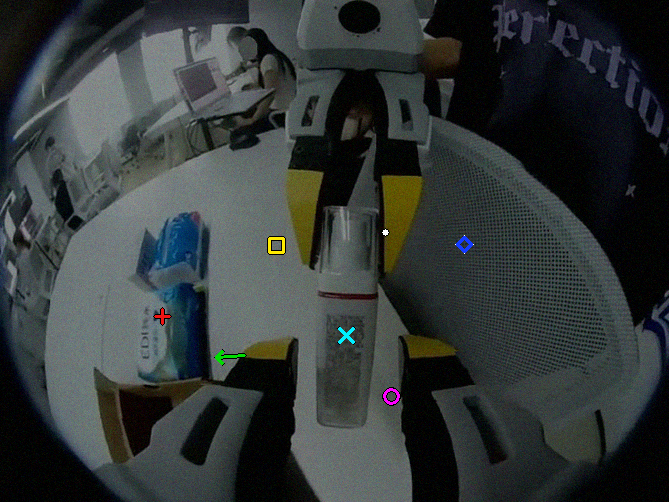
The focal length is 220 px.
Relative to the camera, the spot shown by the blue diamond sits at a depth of 22.2 centimetres.
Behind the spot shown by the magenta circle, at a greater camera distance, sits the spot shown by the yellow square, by 14.7 centimetres.
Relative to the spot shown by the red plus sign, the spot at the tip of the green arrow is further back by 3.7 centimetres.
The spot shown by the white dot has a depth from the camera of 10.0 centimetres.
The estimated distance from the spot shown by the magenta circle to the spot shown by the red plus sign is 29.3 centimetres.
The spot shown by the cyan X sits 9.1 centimetres from the camera.
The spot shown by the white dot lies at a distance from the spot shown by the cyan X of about 4.9 centimetres.
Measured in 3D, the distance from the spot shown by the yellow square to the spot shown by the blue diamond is 27.8 centimetres.
